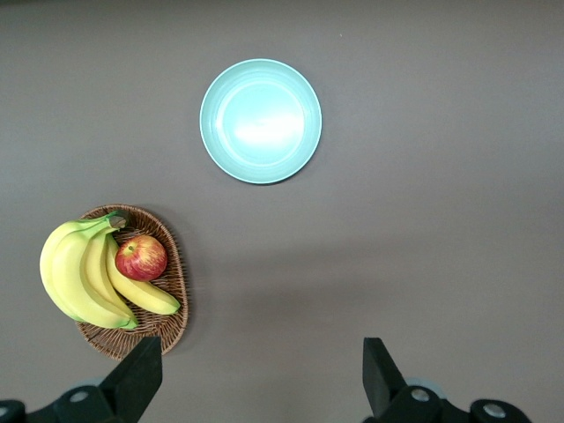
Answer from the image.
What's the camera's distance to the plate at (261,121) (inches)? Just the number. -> 22.4
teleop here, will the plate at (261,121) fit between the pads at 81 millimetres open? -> no
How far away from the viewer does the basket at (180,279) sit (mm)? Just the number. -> 582
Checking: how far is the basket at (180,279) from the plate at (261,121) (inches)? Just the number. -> 11.9
